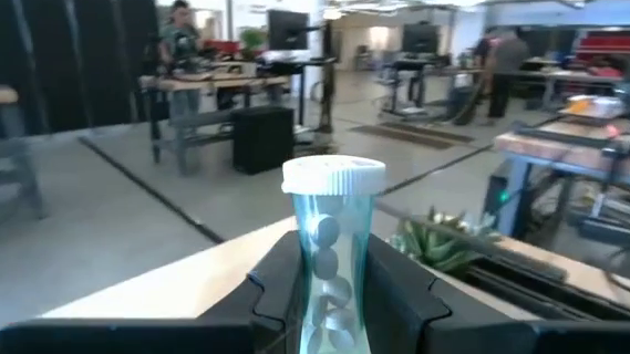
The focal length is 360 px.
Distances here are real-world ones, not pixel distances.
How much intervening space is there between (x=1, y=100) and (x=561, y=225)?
320.5 cm

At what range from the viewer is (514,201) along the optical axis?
138.1 cm

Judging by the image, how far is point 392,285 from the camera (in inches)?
3.03

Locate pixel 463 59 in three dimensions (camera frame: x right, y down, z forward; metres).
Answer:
(2.053, -1.632, 5.066)

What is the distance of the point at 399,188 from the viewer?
9.639 ft

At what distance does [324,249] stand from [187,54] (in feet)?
10.895

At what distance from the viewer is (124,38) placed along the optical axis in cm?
395.6

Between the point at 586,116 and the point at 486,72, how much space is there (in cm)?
367.6

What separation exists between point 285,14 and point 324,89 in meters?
0.967

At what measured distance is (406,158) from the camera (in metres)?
3.682

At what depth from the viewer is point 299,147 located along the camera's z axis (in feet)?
12.349

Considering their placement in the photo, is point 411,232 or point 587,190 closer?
point 411,232

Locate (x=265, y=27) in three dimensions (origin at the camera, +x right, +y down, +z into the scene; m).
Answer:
(-0.479, -1.430, 3.442)

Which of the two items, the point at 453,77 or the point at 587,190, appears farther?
the point at 453,77

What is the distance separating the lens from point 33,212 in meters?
2.183

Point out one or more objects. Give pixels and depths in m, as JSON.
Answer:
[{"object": "ribbed white cap", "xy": [333, 177], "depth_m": 0.080}]

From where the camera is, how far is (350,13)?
17.111ft

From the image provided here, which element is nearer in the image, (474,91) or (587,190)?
(587,190)
